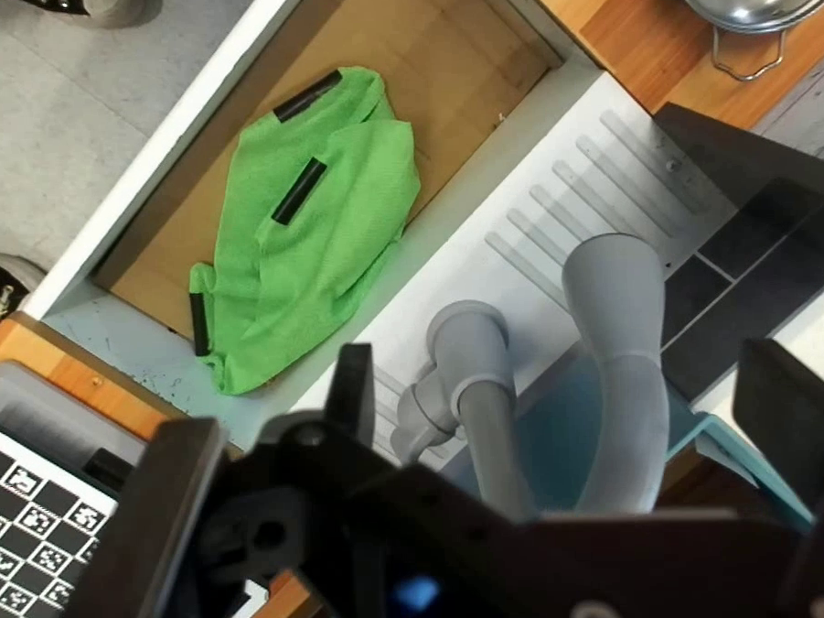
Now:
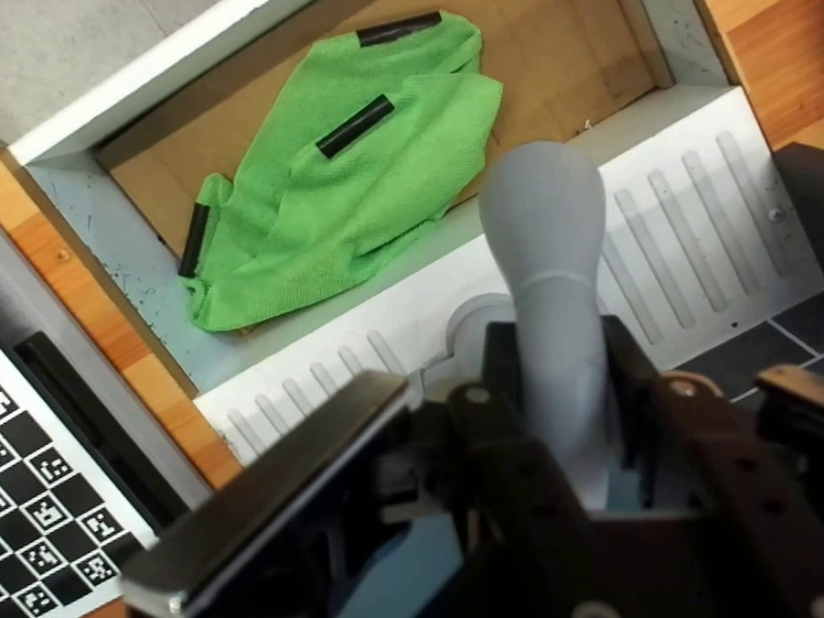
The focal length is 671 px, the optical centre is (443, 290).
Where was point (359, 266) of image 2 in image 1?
[341, 307]
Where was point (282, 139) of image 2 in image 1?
[243, 216]
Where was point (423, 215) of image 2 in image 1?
[382, 244]
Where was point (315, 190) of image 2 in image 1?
[285, 251]
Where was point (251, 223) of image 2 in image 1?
[241, 297]
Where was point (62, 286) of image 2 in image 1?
[104, 406]
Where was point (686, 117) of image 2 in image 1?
[568, 110]
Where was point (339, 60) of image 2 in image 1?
[267, 139]
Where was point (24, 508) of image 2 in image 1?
hidden
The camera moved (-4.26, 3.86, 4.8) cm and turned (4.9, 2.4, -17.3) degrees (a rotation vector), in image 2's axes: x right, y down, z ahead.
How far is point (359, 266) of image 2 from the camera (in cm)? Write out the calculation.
In image 1: (341, 307)
Lens distortion: small
Corrected for the turn = (341, 307) rotated by (-4.9, -2.4, 17.3) degrees = (303, 328)
Parallax in y = 328 - 266 = 62 px
Pixels from centre = 328 - 290 = 38 px
Depth = (focal length * move down - pixels from centre * move ahead) / parallax = (671 * 3.86 - 38 * 4.8) / 62 = (2590.06 - 182.4) / 62 = 2407.66 / 62 = 38.8 cm
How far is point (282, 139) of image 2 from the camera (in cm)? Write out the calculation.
In image 1: (243, 216)
Lens distortion: small
Corrected for the turn = (243, 216) rotated by (-4.9, -2.4, 17.3) degrees = (237, 212)
Parallax in y = 212 - 139 = 73 px
Pixels from centre = 212 - 290 = -78 px
Depth = (focal length * move down - pixels from centre * move ahead) / parallax = (671 * 3.86 - (-78) * 4.8) / 73 = (2590.06 - (-374.4)) / 73 = 2964.46 / 73 = 40.6 cm
